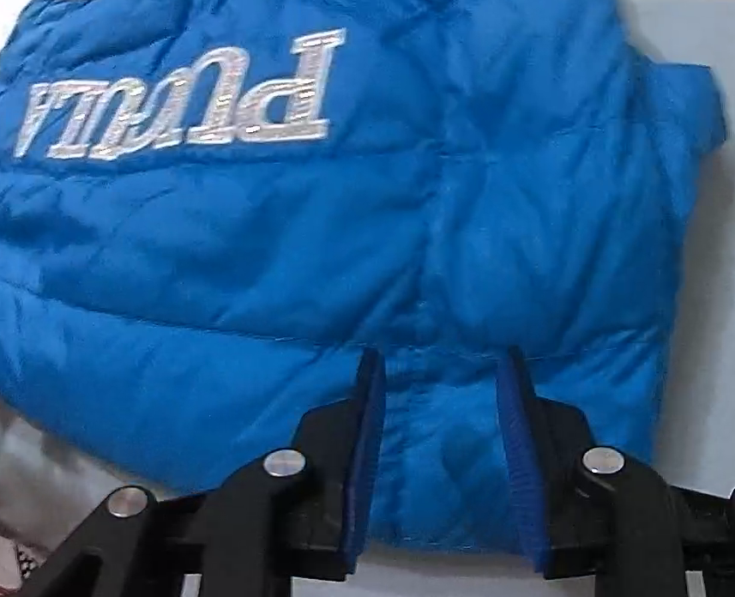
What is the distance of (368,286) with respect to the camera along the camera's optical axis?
0.177 m

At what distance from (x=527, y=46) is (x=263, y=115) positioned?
10.6 centimetres

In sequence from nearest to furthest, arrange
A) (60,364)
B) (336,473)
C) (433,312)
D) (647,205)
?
1. (336,473)
2. (647,205)
3. (433,312)
4. (60,364)

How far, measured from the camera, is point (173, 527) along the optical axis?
75mm

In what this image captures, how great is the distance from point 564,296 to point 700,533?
0.096 meters

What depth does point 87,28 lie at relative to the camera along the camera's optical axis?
0.279 m

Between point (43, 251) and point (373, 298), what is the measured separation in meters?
0.189

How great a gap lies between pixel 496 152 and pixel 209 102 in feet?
0.418

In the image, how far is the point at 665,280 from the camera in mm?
147

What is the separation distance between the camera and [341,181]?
0.609ft

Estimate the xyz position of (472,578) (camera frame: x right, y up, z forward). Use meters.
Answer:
(0.038, -0.115, 0.190)

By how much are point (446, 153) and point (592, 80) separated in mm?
57

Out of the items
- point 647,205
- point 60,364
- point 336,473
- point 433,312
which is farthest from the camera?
point 60,364

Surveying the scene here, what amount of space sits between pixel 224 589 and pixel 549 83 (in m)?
0.169

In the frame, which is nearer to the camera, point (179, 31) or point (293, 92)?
point (293, 92)

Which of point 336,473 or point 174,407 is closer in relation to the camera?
point 336,473

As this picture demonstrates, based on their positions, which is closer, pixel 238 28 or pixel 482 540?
pixel 482 540

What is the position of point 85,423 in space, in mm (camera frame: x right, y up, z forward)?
(-134, -62, 220)

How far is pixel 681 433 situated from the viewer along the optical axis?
171 mm

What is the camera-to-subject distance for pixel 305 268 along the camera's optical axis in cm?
18.6

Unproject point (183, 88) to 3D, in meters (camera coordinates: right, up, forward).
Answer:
(-0.090, 0.095, 0.225)

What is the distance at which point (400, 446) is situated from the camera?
0.540 feet

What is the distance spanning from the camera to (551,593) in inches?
6.98
